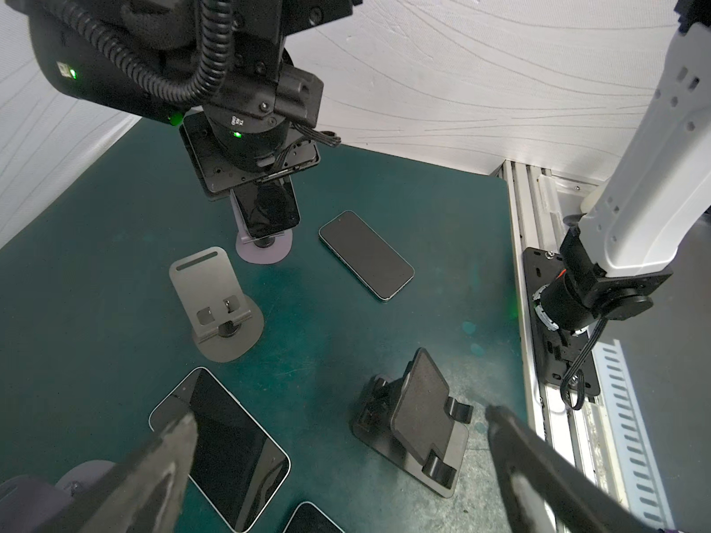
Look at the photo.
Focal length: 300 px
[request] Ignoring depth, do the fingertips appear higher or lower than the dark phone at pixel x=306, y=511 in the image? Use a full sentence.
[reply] The fingertips are higher in the image.
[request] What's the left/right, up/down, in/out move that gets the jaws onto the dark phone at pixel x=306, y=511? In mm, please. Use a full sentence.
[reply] Using the gripper's own axes, the move from the fingertips to the dark phone at pixel x=306, y=511 is 33 mm left, 243 mm down and 89 mm forward.
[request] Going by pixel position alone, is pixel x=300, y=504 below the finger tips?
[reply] Yes.
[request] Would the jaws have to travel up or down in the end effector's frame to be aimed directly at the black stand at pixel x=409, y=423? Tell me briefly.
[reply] It's down in the gripper's frame.
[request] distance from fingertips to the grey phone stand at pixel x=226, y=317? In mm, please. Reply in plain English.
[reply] Straight-line range from the fingertips to the grey phone stand at pixel x=226, y=317: 258 mm.
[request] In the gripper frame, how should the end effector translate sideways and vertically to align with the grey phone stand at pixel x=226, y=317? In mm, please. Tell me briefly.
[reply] You'd move 124 mm left and 111 mm down.
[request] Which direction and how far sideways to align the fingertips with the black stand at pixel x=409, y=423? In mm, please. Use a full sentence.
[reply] Laterally, the black stand at pixel x=409, y=423 lies away from the gripper tips by 54 mm right.
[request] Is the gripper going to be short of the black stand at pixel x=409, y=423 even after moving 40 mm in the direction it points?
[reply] Yes.
